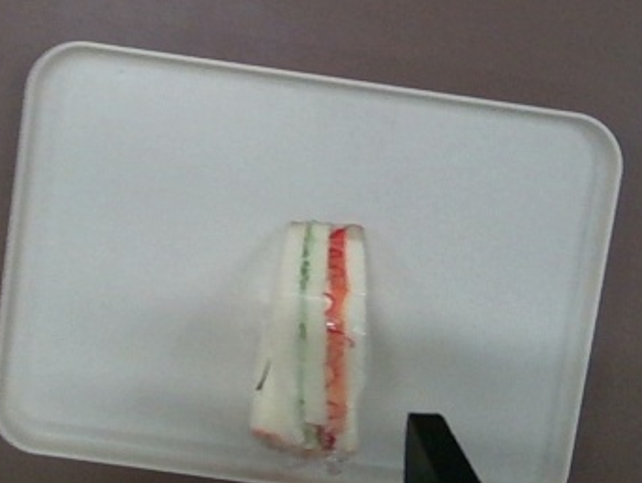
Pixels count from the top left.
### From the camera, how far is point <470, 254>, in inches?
19.0

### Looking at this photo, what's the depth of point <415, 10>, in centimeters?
45.9

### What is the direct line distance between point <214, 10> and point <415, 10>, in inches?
5.0

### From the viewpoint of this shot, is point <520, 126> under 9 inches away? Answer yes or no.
no

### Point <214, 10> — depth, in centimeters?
44.6

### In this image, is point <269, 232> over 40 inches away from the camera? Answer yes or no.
no

